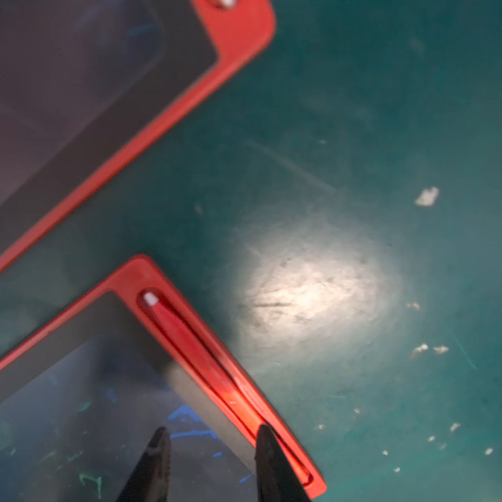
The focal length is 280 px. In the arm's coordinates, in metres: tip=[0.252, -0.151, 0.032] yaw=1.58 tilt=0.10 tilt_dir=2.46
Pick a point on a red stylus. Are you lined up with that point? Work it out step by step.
Red stylus: pixel (194, 347)
Spot straight below the gripper: (210, 392)
Gap right in the picture: about -0.006 m
Gap up in the picture: about 0.020 m
Picture right, in the arm's axes = (cos(yaw), sin(yaw)) = (cos(1.58), sin(1.58)) = (-0.009, 1.000)
Picture up, in the arm's axes = (-sin(yaw), cos(yaw)) = (-1.000, -0.009)
Move = gap right * picture right + gap up * picture up = -0.006 * (-0.009, 1.000) + 0.020 * (-1.000, -0.009) = (-0.020, -0.006) m
New position = tip + move = (0.252, -0.151) + (-0.020, -0.006) = (0.232, -0.157) m
Distance to move = sqrt((-0.020)^2 + (-0.006)^2) = 0.021 m
Lined up (within 0.02 m)? 0.021 >= 0.02, so no
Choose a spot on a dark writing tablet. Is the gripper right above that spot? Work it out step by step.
Dark writing tablet: pixel (25, 426)
Spot straight below the gripper: (210, 392)
Gap right in the picture: about -0.074 m
Gap up in the picture: about -0.011 m
Picture right, in the arm's axes = (cos(yaw), sin(yaw)) = (cos(1.58), sin(1.58)) = (-0.009, 1.000)
Picture up, in the arm's axes = (-sin(yaw), cos(yaw)) = (-1.000, -0.009)
Move = gap right * picture right + gap up * picture up = -0.074 * (-0.009, 1.000) + (-0.011) * (-1.000, -0.009) = (0.012, -0.074) m
New position = tip + move = (0.252, -0.151) + (0.012, -0.074) = (0.264, -0.225) m
Distance to move = sqrt(0.012^2 + (-0.074)^2) = 0.075 m
Lined up (within 0.02 m)? 0.075 >= 0.02, so no
